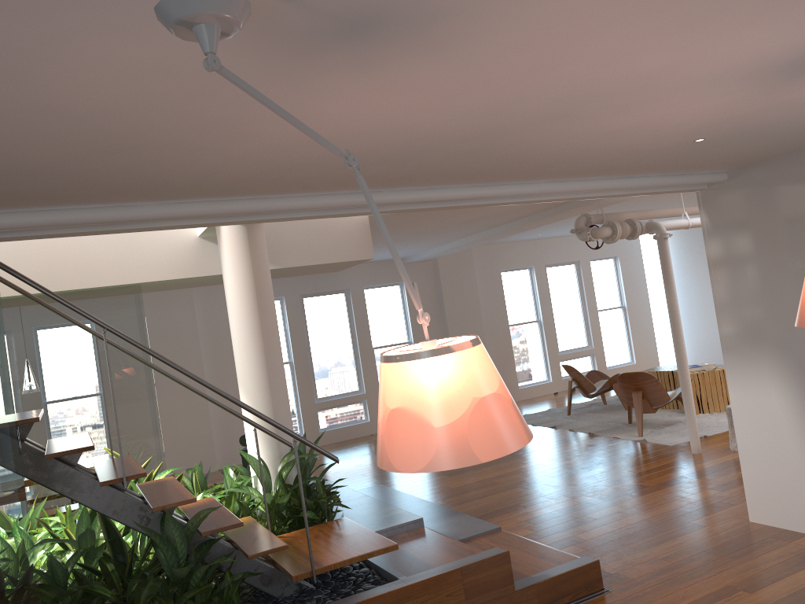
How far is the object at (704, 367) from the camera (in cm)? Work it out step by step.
Endpoints: (689, 368), (716, 366)
Actual span ≈ 35.0 cm
Span in pixels = √((716 - 689)² + (368 - 366)²) = 27 px
Focal length ≈ 700 px
Depth = focal length × actual span / span in pixels = 700 × 35.0 / 27 = 907.4 cm
